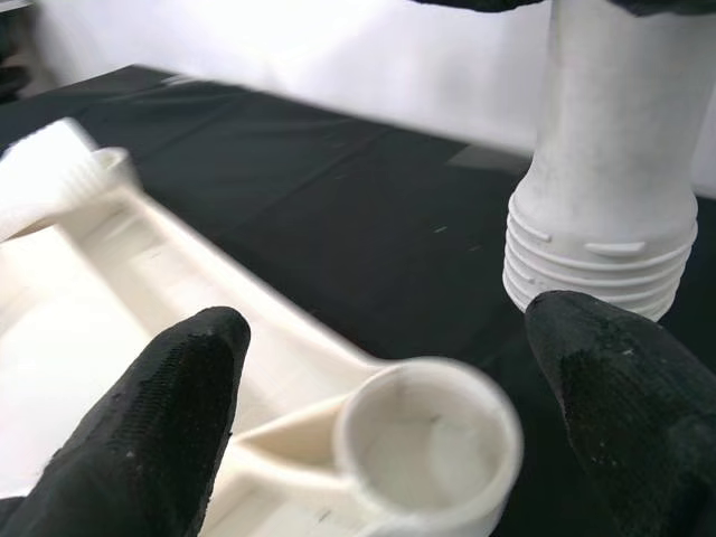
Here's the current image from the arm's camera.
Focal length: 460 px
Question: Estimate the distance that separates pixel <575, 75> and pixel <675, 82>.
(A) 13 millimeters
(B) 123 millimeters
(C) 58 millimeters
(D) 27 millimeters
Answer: (D)

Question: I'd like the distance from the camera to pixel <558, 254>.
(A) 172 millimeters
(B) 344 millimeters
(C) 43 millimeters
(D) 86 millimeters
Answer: (A)

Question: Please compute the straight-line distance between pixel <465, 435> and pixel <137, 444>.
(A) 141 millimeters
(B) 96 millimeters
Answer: (A)

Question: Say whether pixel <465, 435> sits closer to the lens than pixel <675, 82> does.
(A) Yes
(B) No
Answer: (B)

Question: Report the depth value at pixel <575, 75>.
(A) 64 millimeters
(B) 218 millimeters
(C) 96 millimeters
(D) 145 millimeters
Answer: (D)

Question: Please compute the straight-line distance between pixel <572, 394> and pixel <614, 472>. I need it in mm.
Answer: 15 millimeters

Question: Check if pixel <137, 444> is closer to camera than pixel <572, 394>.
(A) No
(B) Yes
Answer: (B)

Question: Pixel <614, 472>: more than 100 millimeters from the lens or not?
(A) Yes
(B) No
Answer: (B)

